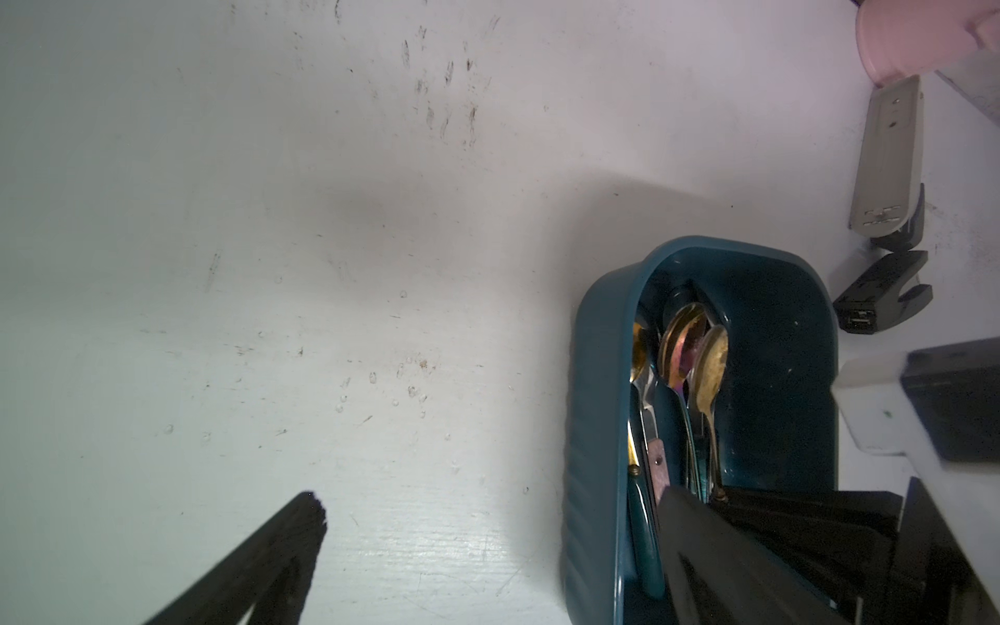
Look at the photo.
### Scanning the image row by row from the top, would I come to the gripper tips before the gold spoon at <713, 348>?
no

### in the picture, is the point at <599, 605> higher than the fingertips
no

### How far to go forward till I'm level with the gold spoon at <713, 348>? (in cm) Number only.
12.6

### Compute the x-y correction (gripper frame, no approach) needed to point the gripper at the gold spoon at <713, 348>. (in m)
right by 0.139; down by 0.034

